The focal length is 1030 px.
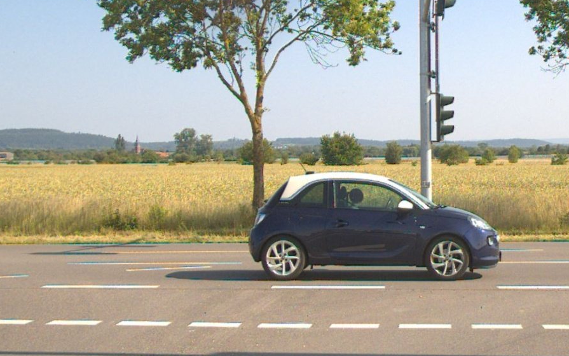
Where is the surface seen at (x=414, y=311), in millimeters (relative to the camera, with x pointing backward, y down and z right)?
(-10947, 1363, 1395)

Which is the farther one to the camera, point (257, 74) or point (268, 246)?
point (257, 74)

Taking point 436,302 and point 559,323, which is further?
point 436,302

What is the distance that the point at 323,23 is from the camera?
115 ft

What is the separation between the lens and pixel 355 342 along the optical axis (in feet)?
29.9

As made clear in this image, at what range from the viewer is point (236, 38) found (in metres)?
38.0

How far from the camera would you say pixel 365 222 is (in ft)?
47.4

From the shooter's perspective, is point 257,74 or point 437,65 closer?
point 437,65

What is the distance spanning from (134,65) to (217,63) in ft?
9.99

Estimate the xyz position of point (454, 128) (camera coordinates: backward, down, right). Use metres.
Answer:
(-25.65, -1.21, 4.27)

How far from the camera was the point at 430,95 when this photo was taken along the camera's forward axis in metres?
25.6

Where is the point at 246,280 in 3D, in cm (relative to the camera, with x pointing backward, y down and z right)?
(-1461, 137, -53)

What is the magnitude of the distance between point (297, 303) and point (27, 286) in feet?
13.9

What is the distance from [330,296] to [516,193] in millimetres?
29099

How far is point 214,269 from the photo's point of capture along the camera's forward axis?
54.2 ft

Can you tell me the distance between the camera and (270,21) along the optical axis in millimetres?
34030

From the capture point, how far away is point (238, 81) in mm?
33933

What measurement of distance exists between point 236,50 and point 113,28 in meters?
5.45

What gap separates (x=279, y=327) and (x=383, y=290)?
11.2 feet

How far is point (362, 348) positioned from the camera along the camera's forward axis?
28.5 ft

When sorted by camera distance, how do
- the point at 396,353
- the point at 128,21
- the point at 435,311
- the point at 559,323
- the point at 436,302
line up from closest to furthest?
the point at 396,353 < the point at 559,323 < the point at 435,311 < the point at 436,302 < the point at 128,21

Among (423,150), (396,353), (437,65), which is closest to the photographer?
(396,353)

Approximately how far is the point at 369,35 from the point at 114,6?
8339 millimetres
